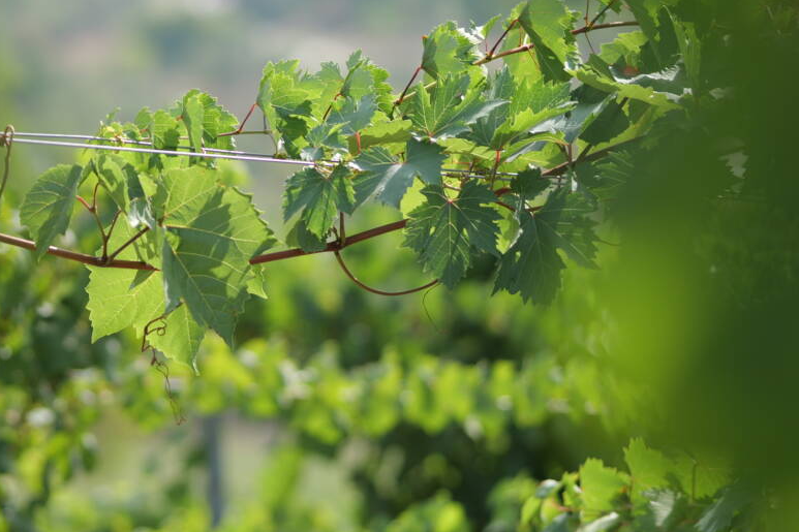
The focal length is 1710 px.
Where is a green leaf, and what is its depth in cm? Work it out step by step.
Location: (207, 246)
Endpoints: (196, 167), (223, 337)
Span in the image = √((223 - 196)² + (337 - 167)²) = 172 px
Real span ≈ 11.5 cm
Depth = focal length · real span / span in the image = 1710 · 11.5 / 172 = 114.3 cm
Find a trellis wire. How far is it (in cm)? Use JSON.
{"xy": [38, 139], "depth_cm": 117.8}
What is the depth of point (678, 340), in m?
0.618
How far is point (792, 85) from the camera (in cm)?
60.7
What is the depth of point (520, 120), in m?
1.137
